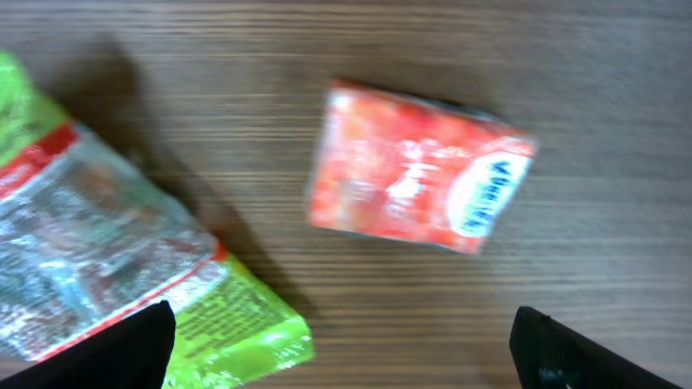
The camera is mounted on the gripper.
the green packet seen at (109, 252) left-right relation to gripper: left
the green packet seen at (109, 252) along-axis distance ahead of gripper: 1.8 inches
